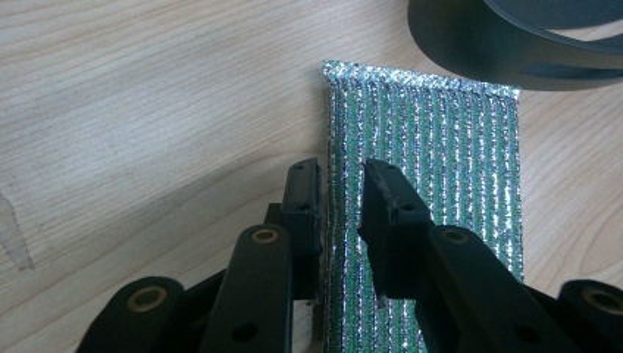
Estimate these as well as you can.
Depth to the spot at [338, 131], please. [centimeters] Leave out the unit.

12.2

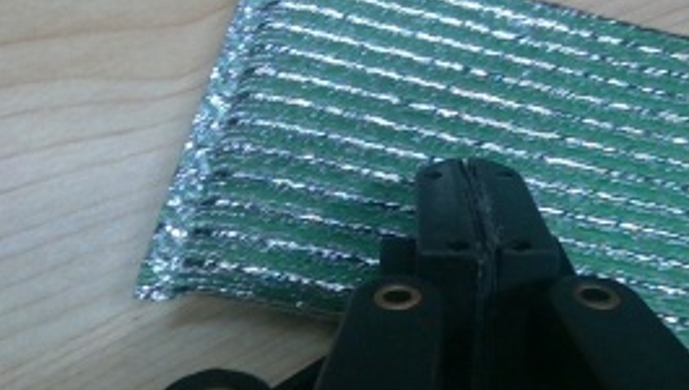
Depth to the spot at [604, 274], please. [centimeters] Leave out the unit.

12.5

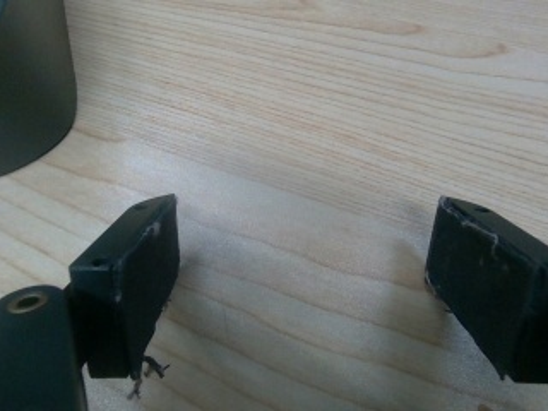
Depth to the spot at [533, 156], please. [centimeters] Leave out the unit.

16.5

